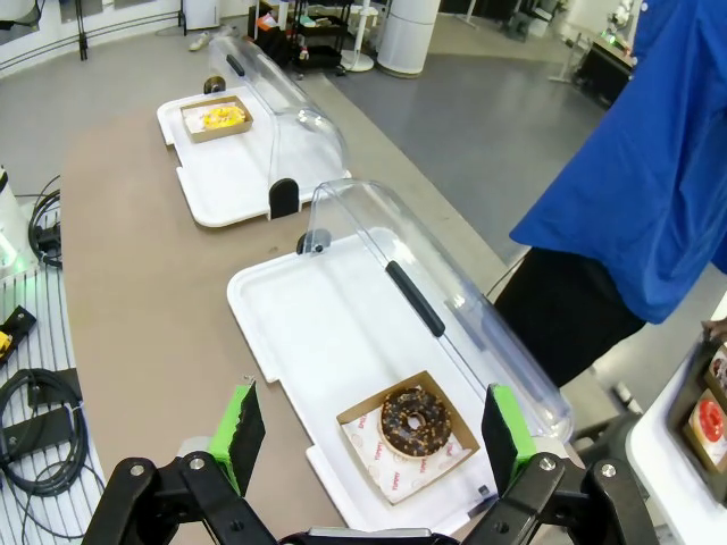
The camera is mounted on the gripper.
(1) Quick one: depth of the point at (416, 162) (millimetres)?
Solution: 2408 mm.
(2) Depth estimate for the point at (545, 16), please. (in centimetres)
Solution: 477.9 cm.
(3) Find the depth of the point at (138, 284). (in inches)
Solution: 22.7 in.
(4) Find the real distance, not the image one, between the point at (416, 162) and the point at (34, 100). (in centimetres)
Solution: 296.7 cm.
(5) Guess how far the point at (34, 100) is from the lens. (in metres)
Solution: 2.241 m.
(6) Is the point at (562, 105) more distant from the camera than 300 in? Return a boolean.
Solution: False
